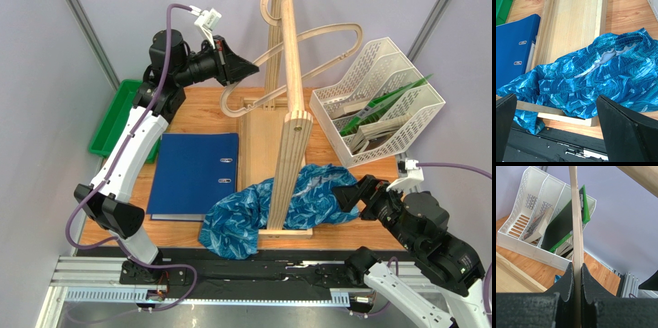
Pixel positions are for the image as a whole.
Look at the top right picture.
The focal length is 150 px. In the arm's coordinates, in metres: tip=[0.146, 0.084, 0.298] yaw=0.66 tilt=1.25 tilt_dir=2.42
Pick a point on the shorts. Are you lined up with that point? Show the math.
Shorts: at (602, 81)
Spot straight below the gripper: (610, 116)
Offset right in the picture ≈ 0.006 m, after correcting for the viewing angle (in raw pixels, the point is left of the landing spot)
Offset up in the picture ≈ 0.079 m
Picture right, in the arm's axes = (cos(yaw), sin(yaw)) = (cos(0.66), sin(0.66)) = (0.790, 0.613)
Picture up, in the arm's axes = (-sin(yaw), cos(yaw)) = (-0.613, 0.790)
Move = offset right × picture right + offset up × picture up = 0.006 × (0.790, 0.613) + 0.079 × (-0.613, 0.790) = (-0.044, 0.066) m
Goal = tip + move = (0.146, 0.084) + (-0.044, 0.066) = (0.102, 0.150) m
Length of the move = √((-0.044)² + 0.066²) = 0.079 m
Lined up (within 0.02 m)? 0.079 ≥ 0.02, so no
